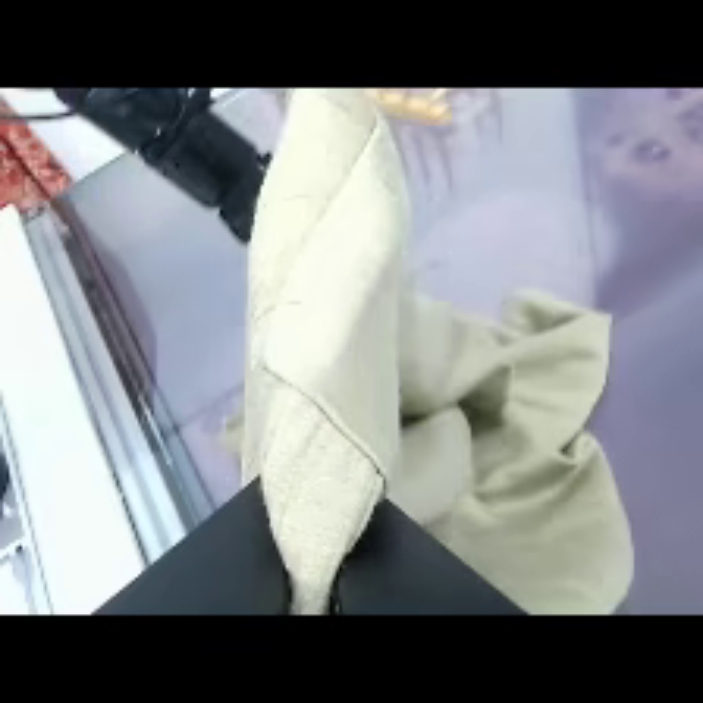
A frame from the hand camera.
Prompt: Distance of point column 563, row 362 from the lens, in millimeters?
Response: Its depth is about 563 millimeters.

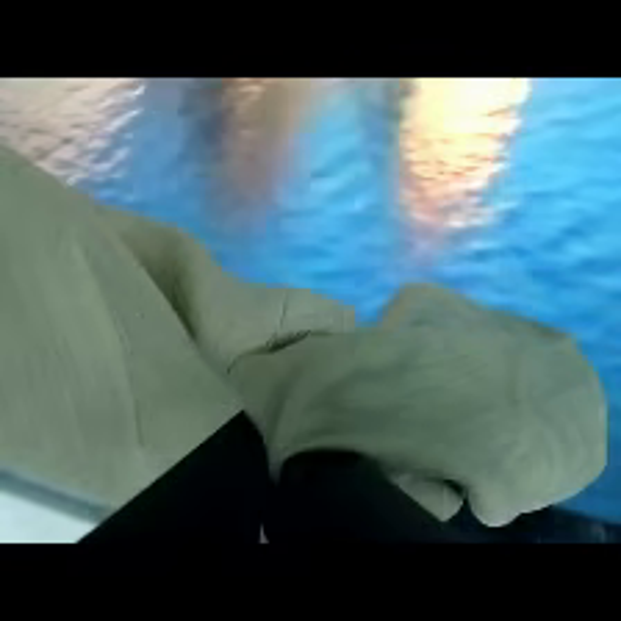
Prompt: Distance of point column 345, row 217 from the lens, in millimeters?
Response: Its depth is about 398 millimeters.

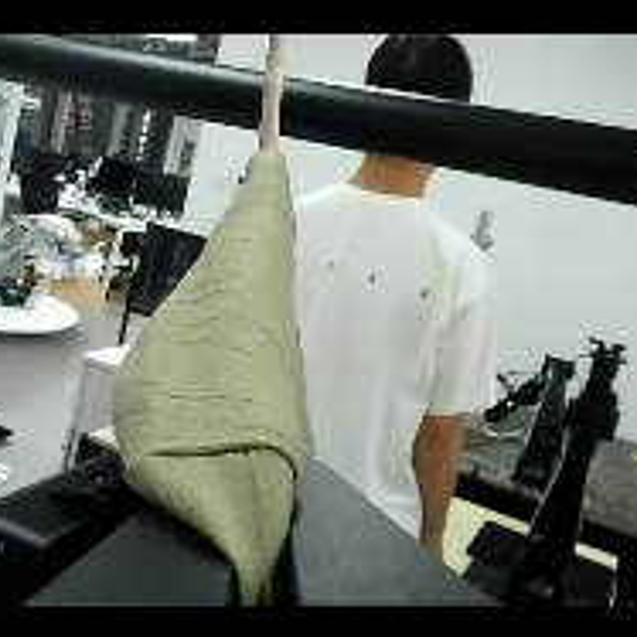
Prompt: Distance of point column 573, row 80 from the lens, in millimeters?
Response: Its depth is about 3828 millimeters.

